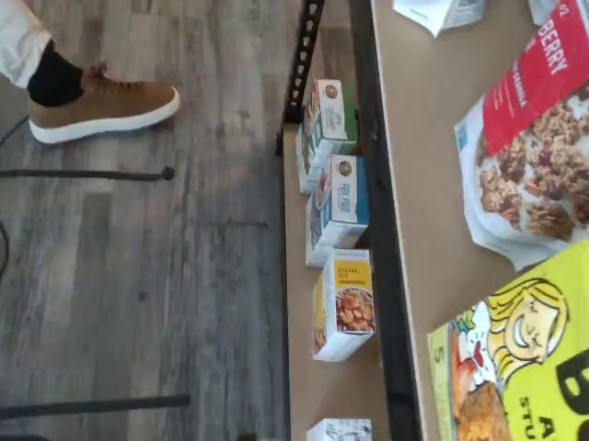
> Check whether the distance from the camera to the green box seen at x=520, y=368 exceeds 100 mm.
yes
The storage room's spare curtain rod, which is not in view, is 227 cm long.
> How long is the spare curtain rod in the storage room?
The spare curtain rod is 227 cm long.
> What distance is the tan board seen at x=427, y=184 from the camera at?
around 388 mm
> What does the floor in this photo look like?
The floor is covered in greyish-brown planks that look like wood.
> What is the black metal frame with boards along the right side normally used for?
Storing or displaying items
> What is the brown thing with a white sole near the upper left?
It is a shoe being worn on someone's foot.
